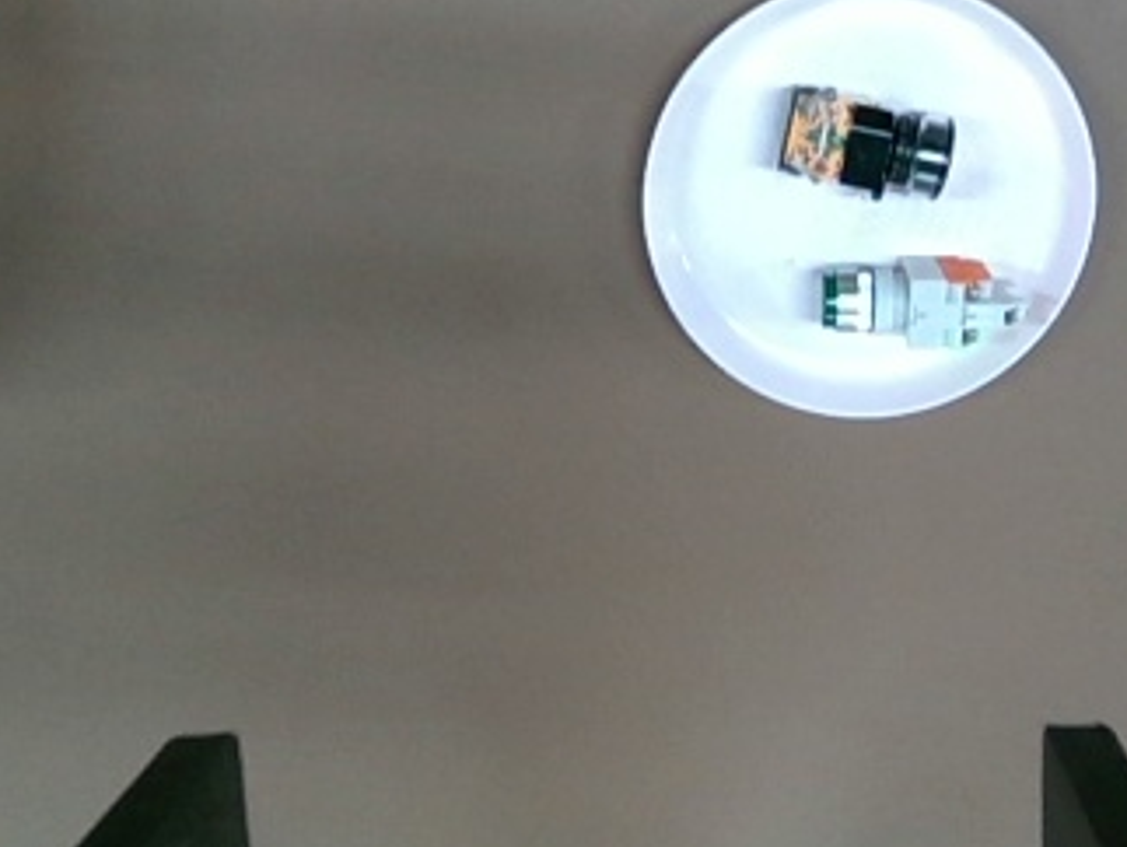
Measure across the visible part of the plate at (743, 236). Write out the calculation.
Real size ≈ 18.4 cm
Edges: (645, 197), (1097, 197)
Size in pixels = 1097 - 645 = 452 px
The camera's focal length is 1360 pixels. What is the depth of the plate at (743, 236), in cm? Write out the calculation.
Depth = focal length * real size / size in pixels = 1360 * 18.4 / 452 = 55.4 cm
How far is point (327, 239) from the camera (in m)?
0.568
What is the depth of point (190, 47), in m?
0.546
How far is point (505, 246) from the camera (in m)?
0.570
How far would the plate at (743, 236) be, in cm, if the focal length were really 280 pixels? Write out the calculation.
Depth = focal length * real size / size in pixels = 280 * 18.4 / 452 = 11.4 cm
